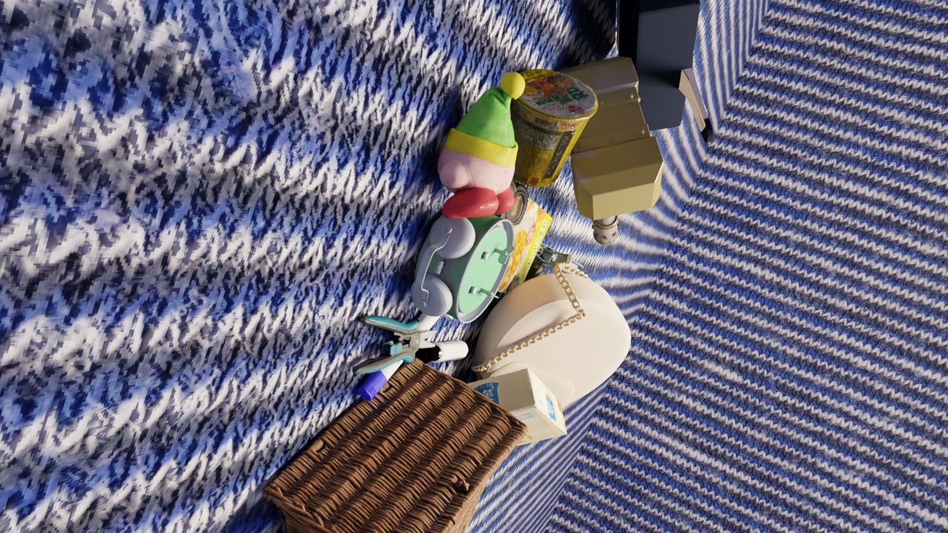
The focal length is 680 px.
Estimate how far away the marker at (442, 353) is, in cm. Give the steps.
Edges: (416, 355), (468, 349)
True span across the view ≈ 6.7 cm
Span in the image = √((468 - 416)² + (355 - 349)²) = 52 px
Distance = focal length × true span / span in the image = 680 × 6.7 / 52 = 87.6 cm
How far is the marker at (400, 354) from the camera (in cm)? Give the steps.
Edges: (370, 315), (370, 400)
True span across the view ≈ 9.4 cm
Span in the image = 400 - 315 = 85 px
Distance = focal length × true span / span in the image = 680 × 9.4 / 85 = 75.2 cm
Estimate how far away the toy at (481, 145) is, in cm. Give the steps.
Edges: (508, 71), (495, 215)
True span across the view ≈ 14.2 cm
Span in the image = √((508 - 495)² + (215 - 71)²) = 145 px
Distance = focal length × true span / span in the image = 680 × 14.2 / 145 = 66.6 cm
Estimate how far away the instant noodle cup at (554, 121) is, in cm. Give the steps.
Edges: (545, 69), (545, 186)
True span across the view ≈ 13.4 cm
Span in the image = 186 - 69 = 117 px
Distance = focal length × true span / span in the image = 680 × 13.4 / 117 = 77.9 cm
